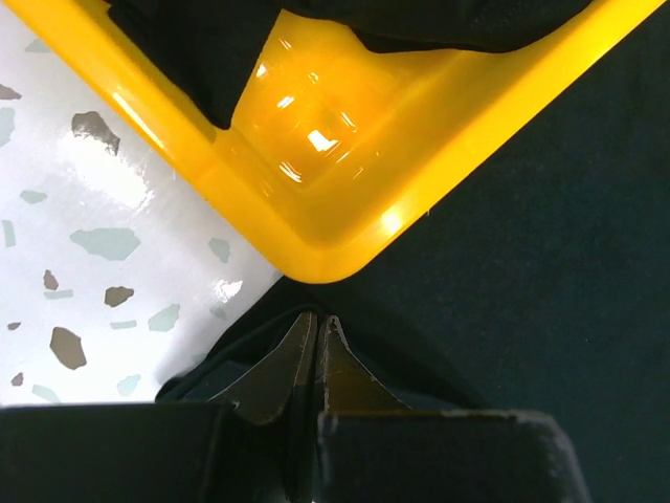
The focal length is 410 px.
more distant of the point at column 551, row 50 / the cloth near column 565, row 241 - the cloth near column 565, row 241
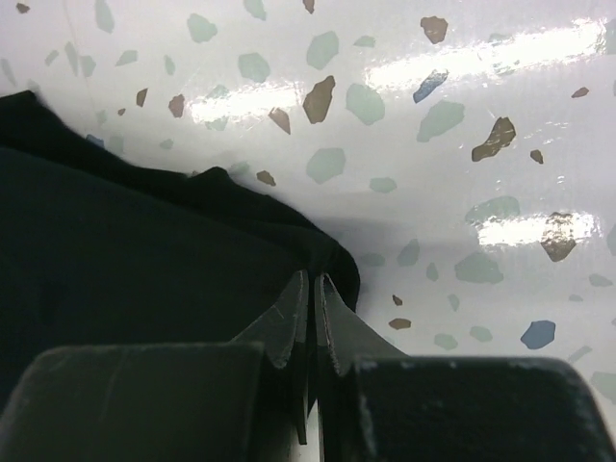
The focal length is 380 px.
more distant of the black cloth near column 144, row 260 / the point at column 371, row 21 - the black cloth near column 144, row 260
